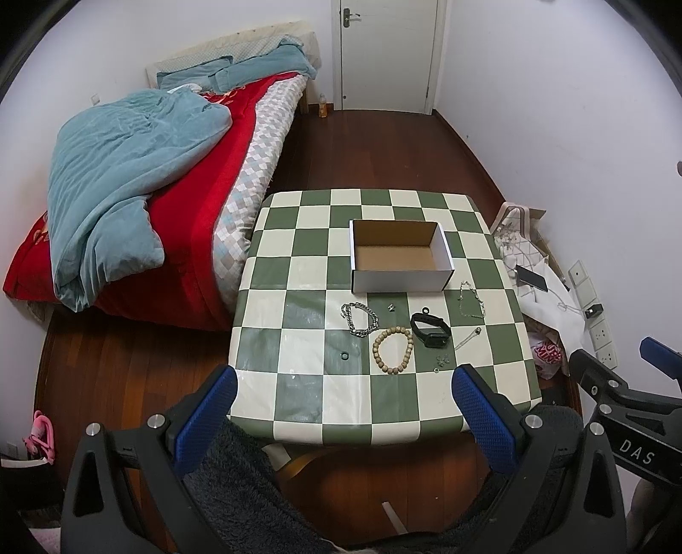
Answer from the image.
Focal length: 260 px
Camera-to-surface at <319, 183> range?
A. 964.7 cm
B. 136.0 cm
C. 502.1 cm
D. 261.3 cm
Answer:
B. 136.0 cm
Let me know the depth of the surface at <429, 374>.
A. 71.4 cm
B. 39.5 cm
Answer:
B. 39.5 cm
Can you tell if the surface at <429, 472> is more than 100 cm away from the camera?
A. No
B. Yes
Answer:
A. No
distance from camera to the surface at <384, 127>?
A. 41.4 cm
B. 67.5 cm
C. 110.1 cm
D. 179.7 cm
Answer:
D. 179.7 cm
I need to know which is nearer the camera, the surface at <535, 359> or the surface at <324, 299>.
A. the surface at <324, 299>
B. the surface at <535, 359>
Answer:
A. the surface at <324, 299>
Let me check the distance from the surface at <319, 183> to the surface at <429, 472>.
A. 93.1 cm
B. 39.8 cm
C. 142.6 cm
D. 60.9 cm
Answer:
C. 142.6 cm
